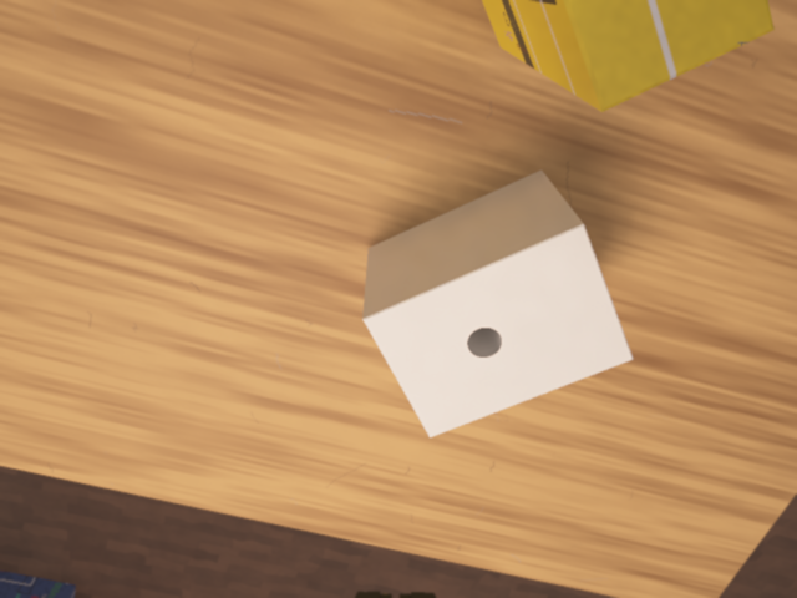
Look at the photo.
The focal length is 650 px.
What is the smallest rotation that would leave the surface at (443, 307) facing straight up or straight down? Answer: 0°
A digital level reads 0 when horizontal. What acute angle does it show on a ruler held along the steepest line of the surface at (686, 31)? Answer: 0°
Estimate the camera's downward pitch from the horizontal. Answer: 64°
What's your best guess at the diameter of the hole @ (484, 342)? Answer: 12 millimetres
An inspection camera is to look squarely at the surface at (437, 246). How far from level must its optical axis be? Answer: 0°
